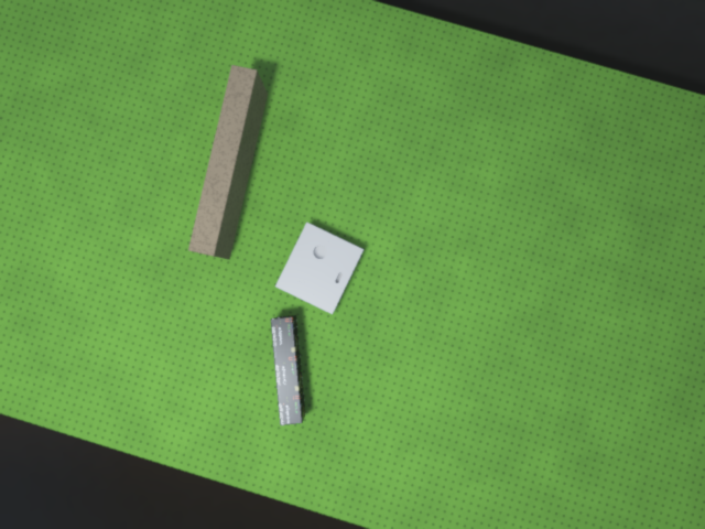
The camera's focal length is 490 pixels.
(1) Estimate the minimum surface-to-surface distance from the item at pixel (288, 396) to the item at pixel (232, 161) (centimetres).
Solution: About 10.6 centimeters.
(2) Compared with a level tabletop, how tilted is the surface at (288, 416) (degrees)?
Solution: About 0°.
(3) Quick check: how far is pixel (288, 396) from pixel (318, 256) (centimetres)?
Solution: About 19.4 centimeters.
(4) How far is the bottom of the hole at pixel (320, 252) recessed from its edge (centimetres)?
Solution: About 0.8 centimeters.
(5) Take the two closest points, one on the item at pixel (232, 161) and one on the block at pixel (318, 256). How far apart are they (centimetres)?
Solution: About 8.0 centimeters.
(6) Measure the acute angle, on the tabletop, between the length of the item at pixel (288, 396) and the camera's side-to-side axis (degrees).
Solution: About 84°.
